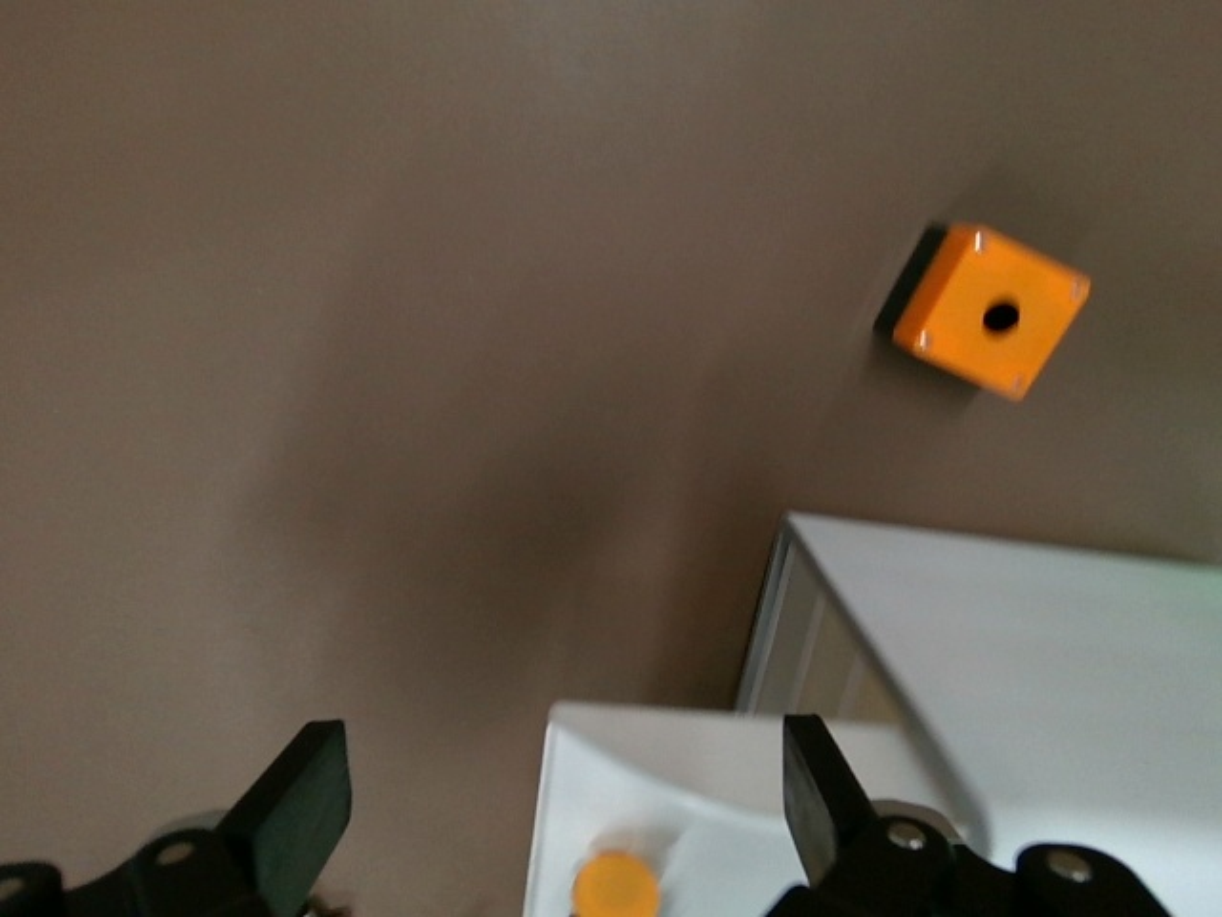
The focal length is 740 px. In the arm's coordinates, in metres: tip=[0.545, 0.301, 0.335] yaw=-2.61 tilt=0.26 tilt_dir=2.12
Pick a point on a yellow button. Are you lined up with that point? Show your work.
Yellow button: at (617, 887)
Where the gripper would land: (589, 359)
Gap right in the picture ≈ 0.010 m
Gap up in the picture ≈ -0.150 m
Picture right, in the arm's axes = (cos(yaw), sin(yaw)) = (cos(-2.61), sin(-2.61)) = (-0.862, -0.507)
Picture up, in the arm's axes = (-sin(yaw), cos(yaw)) = (0.507, -0.862)
Move = gap right × picture right + gap up × picture up = 0.010 × (-0.862, -0.507) + (-0.150) × (0.507, -0.862) = (-0.085, 0.124) m
Goal = tip + move = (0.545, 0.301) + (-0.085, 0.124) = (0.460, 0.425) m
Length of the move = √((-0.085)² + 0.124²) = 0.150 m
Lined up (within 0.02 m)? 0.150 ≥ 0.02, so no
